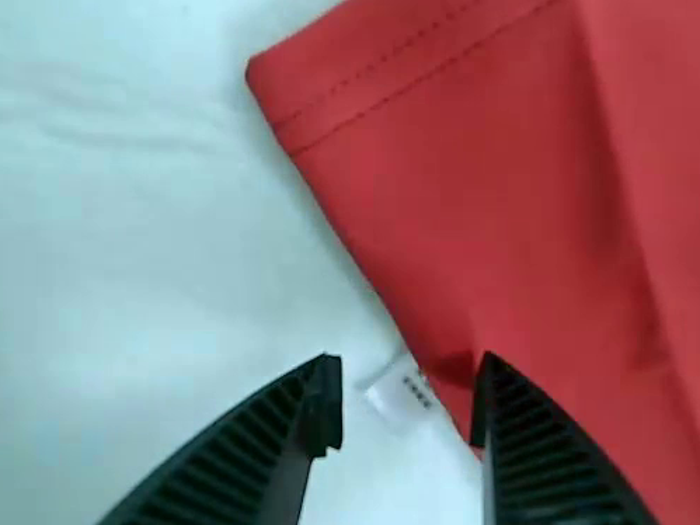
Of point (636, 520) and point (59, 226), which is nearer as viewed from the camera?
point (636, 520)

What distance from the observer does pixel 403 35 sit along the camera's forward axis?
0.12 m

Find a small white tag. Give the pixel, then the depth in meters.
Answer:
(399, 396), 0.139 meters

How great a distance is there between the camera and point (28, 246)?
0.14 meters

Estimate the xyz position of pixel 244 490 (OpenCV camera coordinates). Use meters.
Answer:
(-0.015, 0.033, 0.092)

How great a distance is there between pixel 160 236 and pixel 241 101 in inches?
1.31

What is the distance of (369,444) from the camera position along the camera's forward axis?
0.469ft

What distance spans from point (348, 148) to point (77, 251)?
0.06m

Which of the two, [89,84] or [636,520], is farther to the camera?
[89,84]

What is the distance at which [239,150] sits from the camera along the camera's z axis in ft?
0.43

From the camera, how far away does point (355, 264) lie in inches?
5.22

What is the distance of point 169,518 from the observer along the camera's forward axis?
8.7 centimetres

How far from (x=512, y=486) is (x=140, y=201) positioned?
92 mm

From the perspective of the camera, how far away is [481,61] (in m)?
0.12

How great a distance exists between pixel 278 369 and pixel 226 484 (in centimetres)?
4.9

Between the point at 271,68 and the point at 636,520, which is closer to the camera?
the point at 636,520

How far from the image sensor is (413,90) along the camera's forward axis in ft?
0.40

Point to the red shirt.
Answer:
[599, 202]

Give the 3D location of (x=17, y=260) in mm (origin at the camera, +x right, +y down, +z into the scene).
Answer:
(-72, 0, 141)
